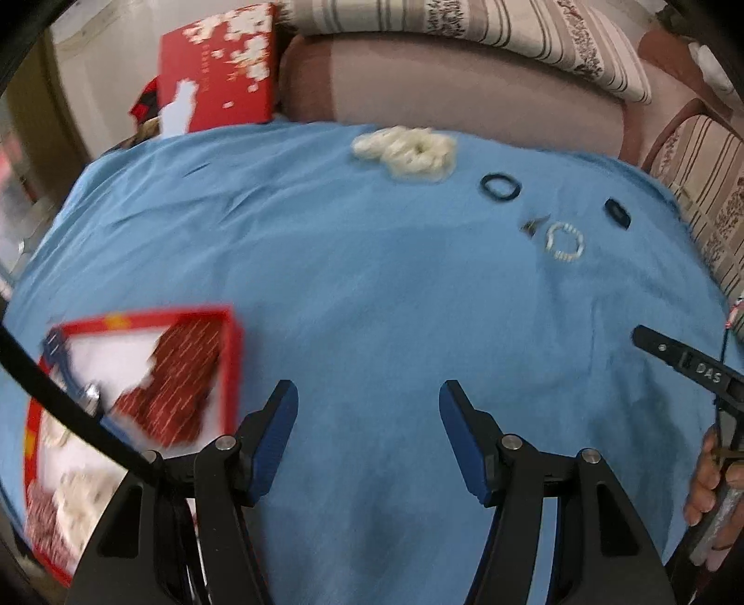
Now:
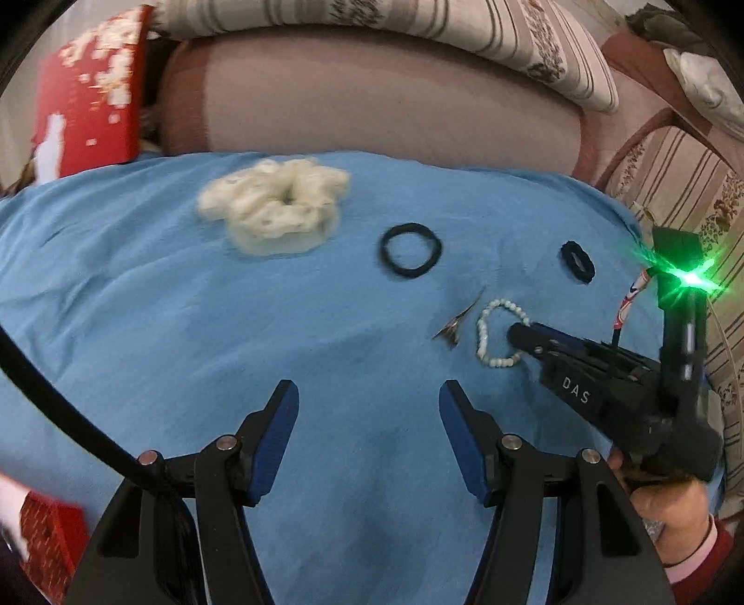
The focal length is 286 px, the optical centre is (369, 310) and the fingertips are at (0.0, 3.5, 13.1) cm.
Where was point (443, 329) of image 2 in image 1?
[525, 225]
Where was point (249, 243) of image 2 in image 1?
[396, 173]
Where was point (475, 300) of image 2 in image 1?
[543, 219]
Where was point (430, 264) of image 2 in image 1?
[513, 195]
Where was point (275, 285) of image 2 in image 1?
[418, 195]
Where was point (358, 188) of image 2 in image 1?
[460, 153]
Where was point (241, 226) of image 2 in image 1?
[392, 162]
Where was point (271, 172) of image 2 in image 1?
[405, 132]
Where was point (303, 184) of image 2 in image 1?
[429, 141]
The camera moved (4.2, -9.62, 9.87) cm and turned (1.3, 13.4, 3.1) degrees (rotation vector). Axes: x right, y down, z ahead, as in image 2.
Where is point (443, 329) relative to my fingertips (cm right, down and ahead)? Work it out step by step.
Same point in image 1: (525, 225)
Lens distortion: too large to triangulate
Depth by eye ≈ 18.1 cm
Right of the camera = (x - centre x) · depth / focal length = (443 - 369) · 18.1 / 286 = 4.7 cm
Down from the camera = (y - centre y) · depth / focal length = (329 - 310) · 18.1 / 286 = 1.2 cm
Offset = (right, down, depth) - fingertips = (4.7, 1.2, 18.1) - (0.0, 3.5, 13.1) = (4.7, -2.3, 5.0) cm
Would the fingertips close on that exact spot? no
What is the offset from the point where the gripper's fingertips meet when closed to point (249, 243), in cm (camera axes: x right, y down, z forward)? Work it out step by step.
Same point in image 1: (396, 173)
Lens distortion: too large to triangulate
Depth by eye ≈ 19.1 cm
Right of the camera ≈ -8.8 cm
Down from the camera ≈ -4.9 cm
Offset = (right, down, depth) - fingertips = (-8.8, -4.9, 19.1) - (0.0, 3.5, 13.1) = (-8.8, -8.4, 6.0) cm
Would the fingertips close on that exact spot? no
